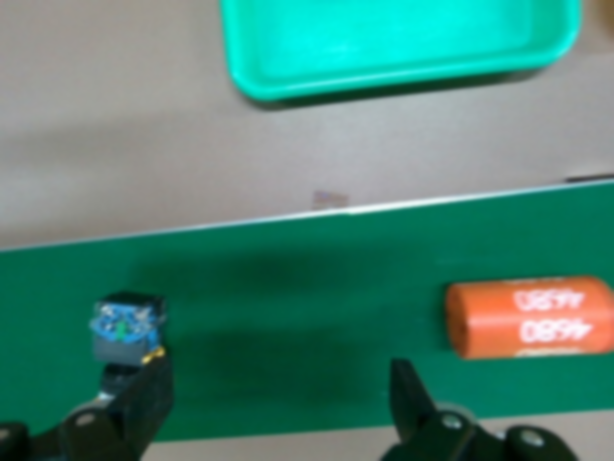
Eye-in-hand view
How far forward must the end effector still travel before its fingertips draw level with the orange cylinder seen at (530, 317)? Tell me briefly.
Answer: Around 4.6 centimetres forward.
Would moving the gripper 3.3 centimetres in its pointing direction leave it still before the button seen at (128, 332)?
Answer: Yep
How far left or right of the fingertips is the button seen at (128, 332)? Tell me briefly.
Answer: Estimate: 10.1 centimetres to the left.
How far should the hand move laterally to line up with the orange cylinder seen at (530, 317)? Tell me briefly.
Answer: Approximately 13.7 centimetres to the right.
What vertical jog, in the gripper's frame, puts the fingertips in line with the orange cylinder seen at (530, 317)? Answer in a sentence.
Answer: That's 0.6 centimetres up, gripper frame.
